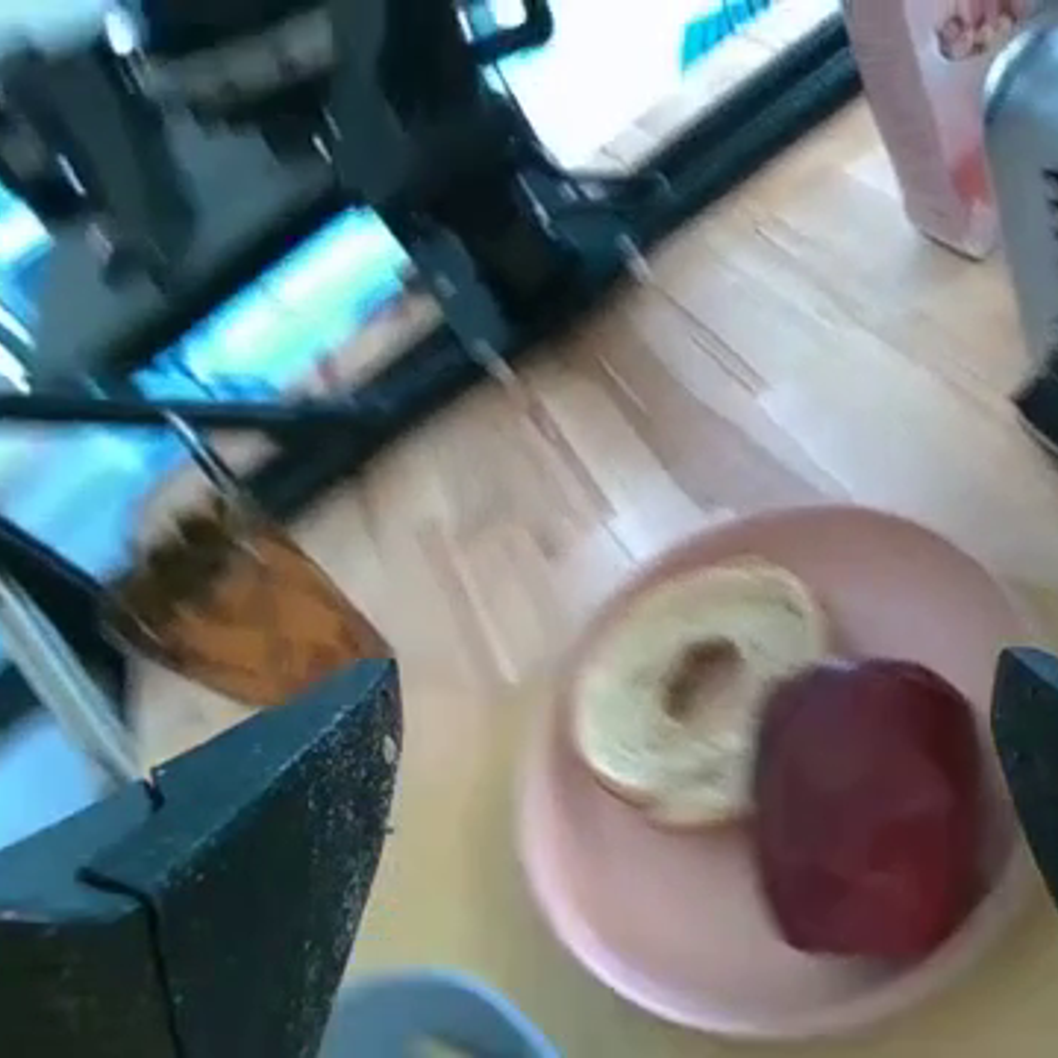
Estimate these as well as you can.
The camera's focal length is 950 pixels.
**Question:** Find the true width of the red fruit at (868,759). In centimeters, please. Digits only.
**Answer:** 6.1

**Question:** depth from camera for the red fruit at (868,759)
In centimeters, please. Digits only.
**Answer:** 26.1

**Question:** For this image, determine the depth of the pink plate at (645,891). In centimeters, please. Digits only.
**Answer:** 33.9

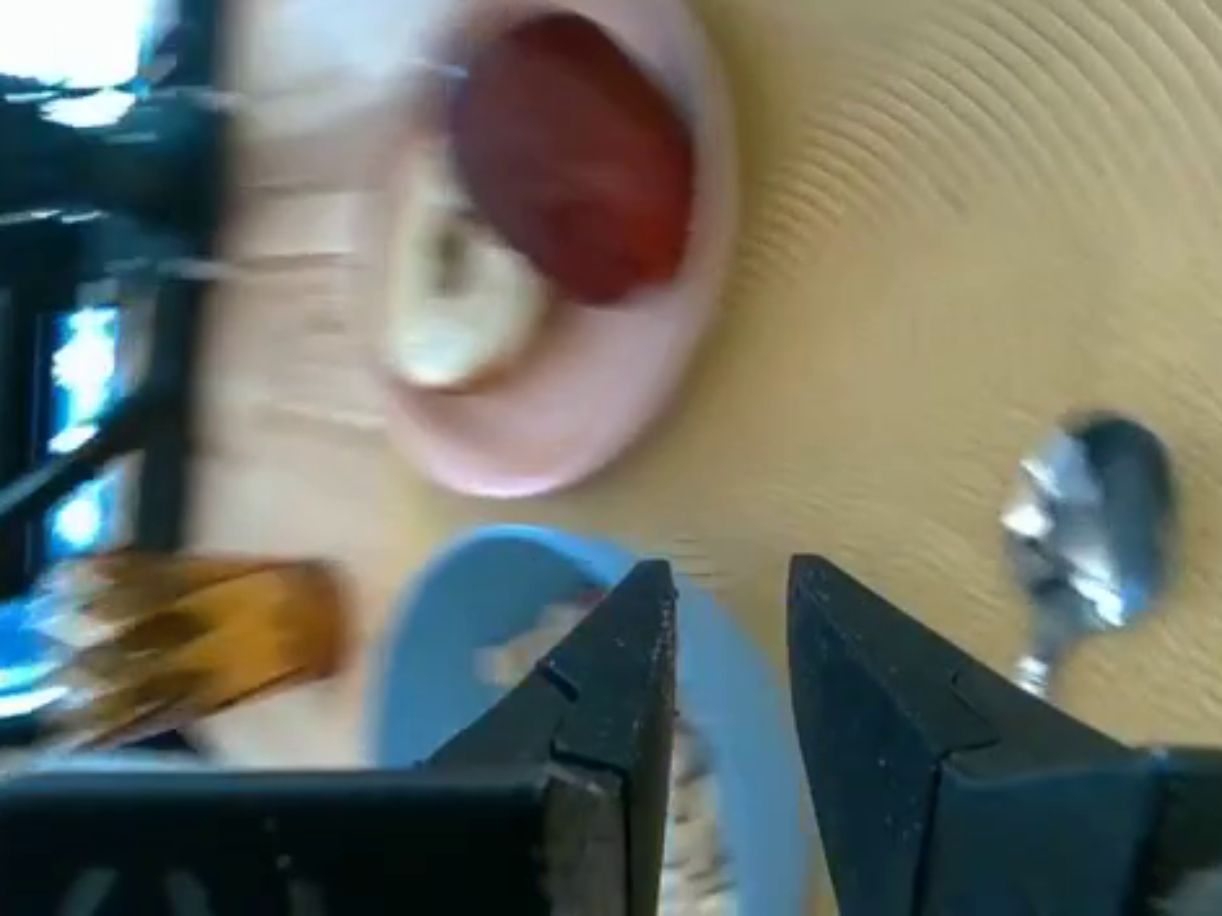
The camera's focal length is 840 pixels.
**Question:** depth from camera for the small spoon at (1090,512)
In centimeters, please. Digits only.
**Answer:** 18.9

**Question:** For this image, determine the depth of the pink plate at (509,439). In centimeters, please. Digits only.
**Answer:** 32.1

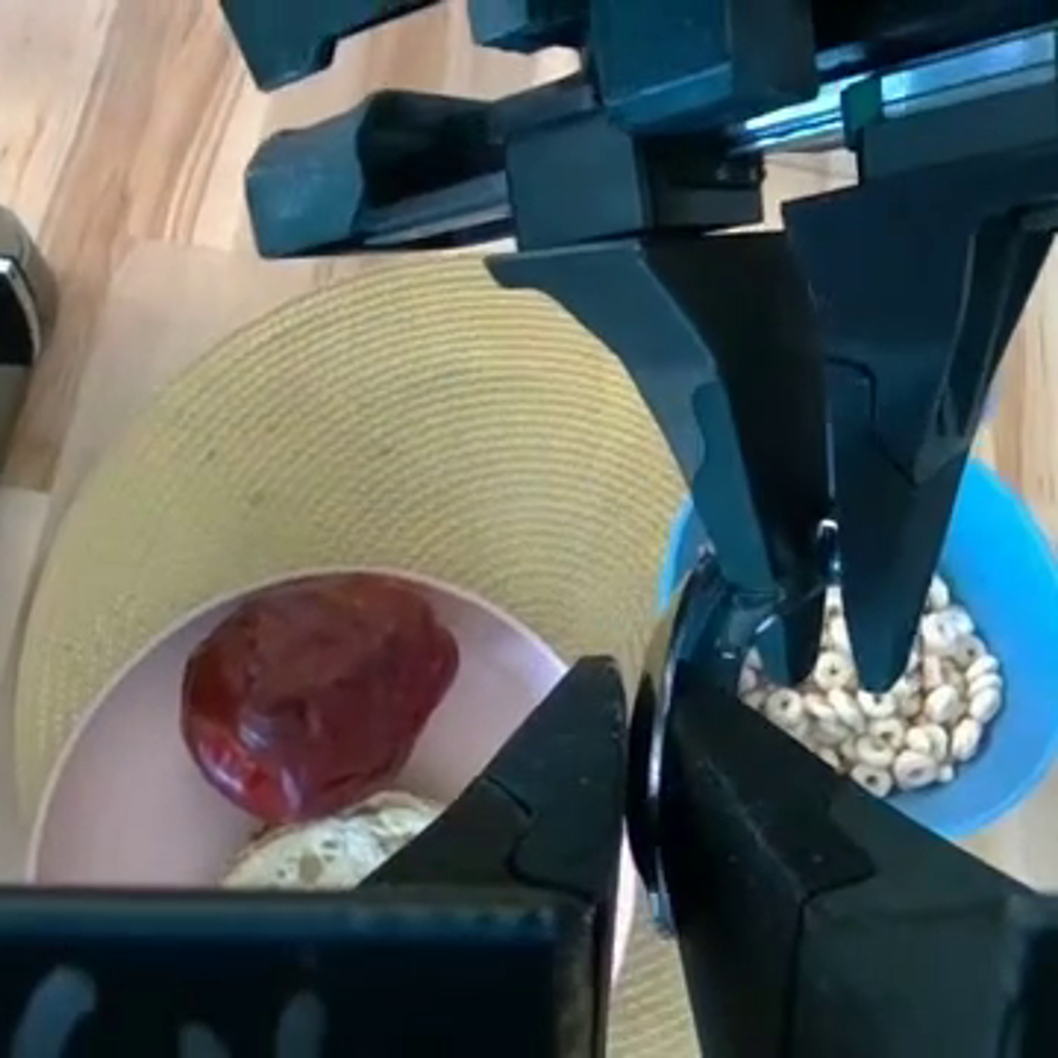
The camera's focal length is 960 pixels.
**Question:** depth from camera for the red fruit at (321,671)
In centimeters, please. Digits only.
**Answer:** 28.3

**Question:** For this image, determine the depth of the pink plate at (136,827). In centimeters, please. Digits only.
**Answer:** 31.8

